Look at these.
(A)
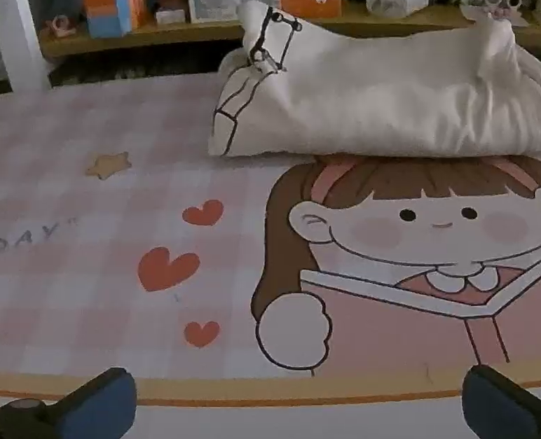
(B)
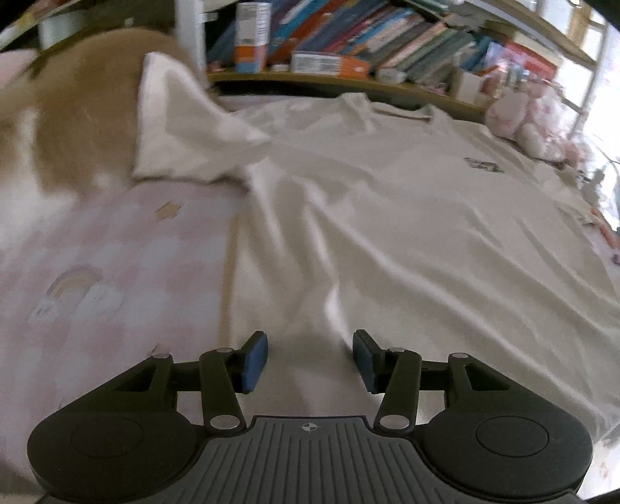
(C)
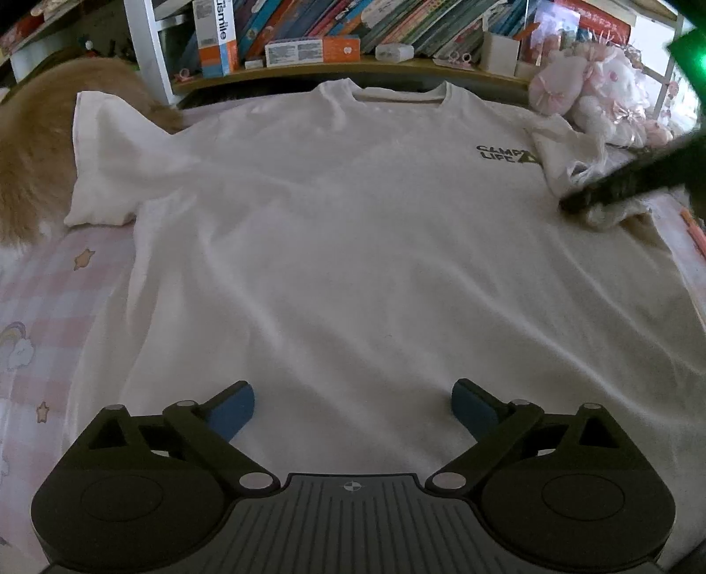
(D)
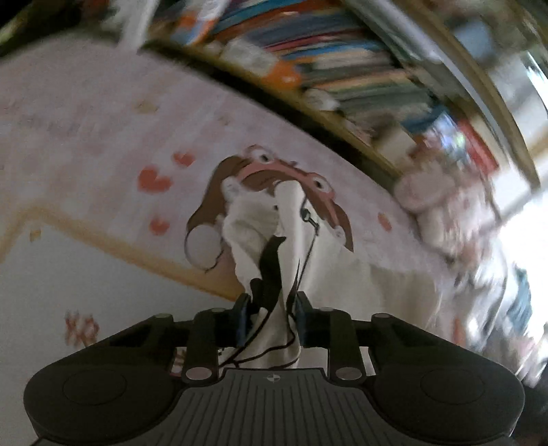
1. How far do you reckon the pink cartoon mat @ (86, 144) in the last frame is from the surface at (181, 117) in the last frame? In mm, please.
85
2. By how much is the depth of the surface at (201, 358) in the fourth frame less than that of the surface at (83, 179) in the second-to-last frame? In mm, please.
182
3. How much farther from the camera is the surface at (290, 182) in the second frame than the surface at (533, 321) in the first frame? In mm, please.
48
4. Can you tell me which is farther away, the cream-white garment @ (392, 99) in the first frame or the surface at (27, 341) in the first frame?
cream-white garment @ (392, 99) in the first frame
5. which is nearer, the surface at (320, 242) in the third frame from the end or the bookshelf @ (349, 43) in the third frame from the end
surface at (320, 242) in the third frame from the end
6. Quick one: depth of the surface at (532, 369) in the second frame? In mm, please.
161
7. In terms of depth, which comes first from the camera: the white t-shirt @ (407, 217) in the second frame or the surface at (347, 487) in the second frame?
surface at (347, 487) in the second frame
